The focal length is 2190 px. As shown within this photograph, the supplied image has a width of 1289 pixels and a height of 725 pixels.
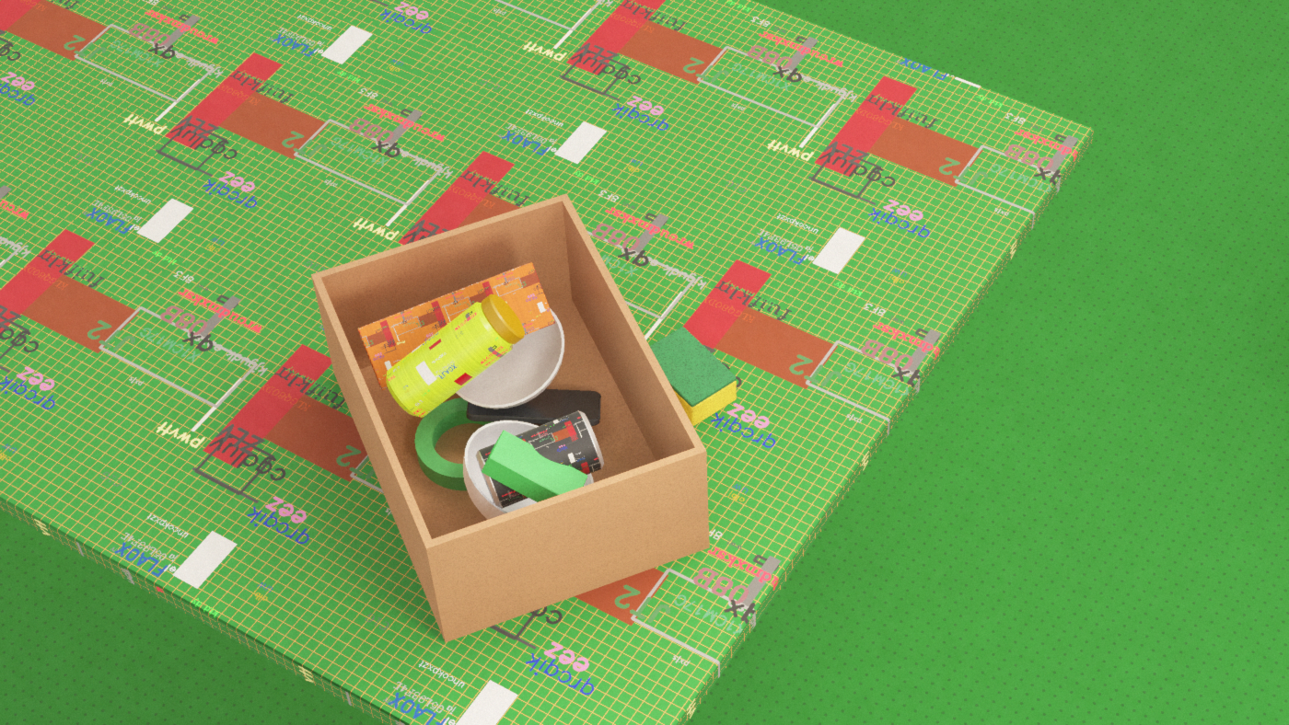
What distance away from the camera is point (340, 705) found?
3294mm

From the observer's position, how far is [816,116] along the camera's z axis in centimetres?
277.0

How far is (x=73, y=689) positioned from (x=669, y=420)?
1438 mm

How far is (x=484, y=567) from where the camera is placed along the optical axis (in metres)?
2.216

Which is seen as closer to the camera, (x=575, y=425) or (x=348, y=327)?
(x=575, y=425)

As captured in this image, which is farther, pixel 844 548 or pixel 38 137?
pixel 844 548

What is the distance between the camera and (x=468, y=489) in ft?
7.585

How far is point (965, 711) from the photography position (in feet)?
10.641

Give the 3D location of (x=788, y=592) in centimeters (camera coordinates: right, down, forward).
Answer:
(22.3, 35.6, 339.2)

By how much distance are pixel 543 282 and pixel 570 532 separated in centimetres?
41.2

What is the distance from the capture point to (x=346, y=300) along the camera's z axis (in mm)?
2437

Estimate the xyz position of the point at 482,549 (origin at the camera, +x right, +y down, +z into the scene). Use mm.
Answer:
(-162, 188, 2193)

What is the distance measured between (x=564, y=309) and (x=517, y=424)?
231mm

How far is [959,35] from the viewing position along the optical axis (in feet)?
13.770

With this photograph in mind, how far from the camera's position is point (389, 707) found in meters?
2.238

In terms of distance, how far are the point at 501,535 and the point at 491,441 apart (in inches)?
8.40
